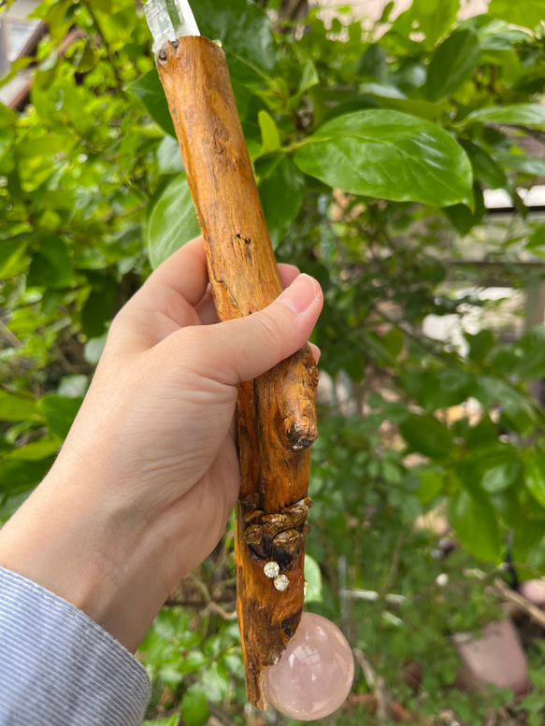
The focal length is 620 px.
**I'd like to know the width of the rose quartz sphere. (Unit: cm)**
The breadth of the rose quartz sphere is about 5.0 cm.

**What depth would a depth sensor at the camera report for the rose quartz sphere (cm)?**
The rose quartz sphere appears at a camera distance of 29.9 cm.

